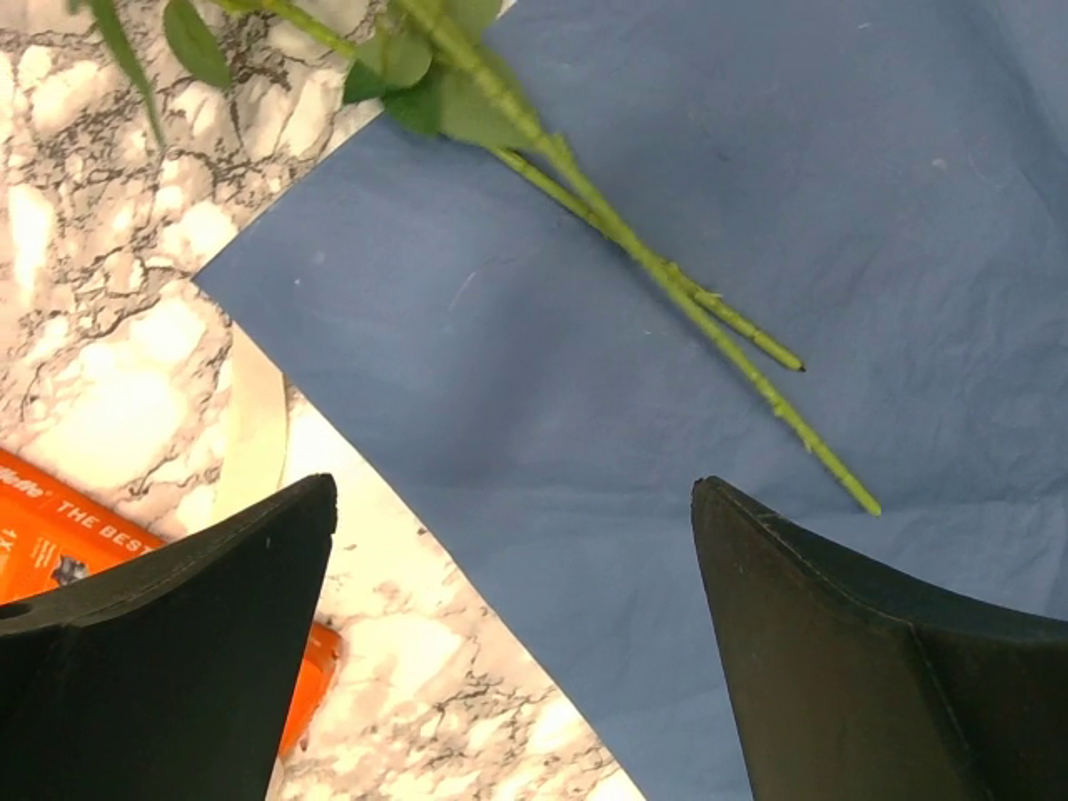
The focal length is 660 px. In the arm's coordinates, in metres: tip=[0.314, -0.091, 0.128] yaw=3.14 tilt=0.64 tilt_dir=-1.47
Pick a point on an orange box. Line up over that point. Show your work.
Orange box: pixel (60, 538)
Where the gripper would land: (545, 389)
Offset right in the picture ~ -0.198 m
Offset up in the picture ~ -0.060 m
Picture right, in the arm's axes = (cos(yaw), sin(yaw)) = (cos(3.14), sin(3.14)) = (-1.000, 0.002)
Picture up, in the arm's axes = (-sin(yaw), cos(yaw)) = (-0.002, -1.000)
Move = offset right * picture right + offset up * picture up = -0.198 * (-1.000, 0.002) + (-0.060) * (-0.002, -1.000) = (0.198, 0.060) m
Target = tip + move = (0.314, -0.091) + (0.198, 0.060) = (0.512, -0.031) m
Distance to move = sqrt(0.198**2 + 0.060**2) = 0.207 m
Already lined up (within 0.02 m)? 0.207 >= 0.02, so no
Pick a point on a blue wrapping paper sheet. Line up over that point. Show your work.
Blue wrapping paper sheet: pixel (846, 162)
Where the gripper would land: (545, 389)
Offset right in the picture ~ 0.106 m
Offset up in the picture ~ 0.082 m
Picture right, in the arm's axes = (cos(yaw), sin(yaw)) = (cos(3.14), sin(3.14)) = (-1.000, 0.002)
Picture up, in the arm's axes = (-sin(yaw), cos(yaw)) = (-0.002, -1.000)
Move = offset right * picture right + offset up * picture up = 0.106 * (-1.000, 0.002) + 0.082 * (-0.002, -1.000) = (-0.106, -0.082) m
Target = tip + move = (0.314, -0.091) + (-0.106, -0.082) = (0.208, -0.173) m
Distance to move = sqrt((-0.106)**2 + (-0.082)**2) = 0.134 m
Already lined up (within 0.02 m)? 0.134 >= 0.02, so no
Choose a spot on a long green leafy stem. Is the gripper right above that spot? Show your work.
Long green leafy stem: pixel (439, 82)
Where the gripper would land: (545, 389)
Offset right in the picture ~ -0.033 m
Offset up in the picture ~ 0.107 m
Picture right, in the arm's axes = (cos(yaw), sin(yaw)) = (cos(3.14), sin(3.14)) = (-1.000, 0.002)
Picture up, in the arm's axes = (-sin(yaw), cos(yaw)) = (-0.002, -1.000)
Move = offset right * picture right + offset up * picture up = -0.033 * (-1.000, 0.002) + 0.107 * (-0.002, -1.000) = (0.033, -0.107) m
Target = tip + move = (0.314, -0.091) + (0.033, -0.107) = (0.347, -0.198) m
Distance to move = sqrt(0.033**2 + (-0.107)**2) = 0.112 m
Lined up (within 0.02 m)? 0.112 >= 0.02, so no
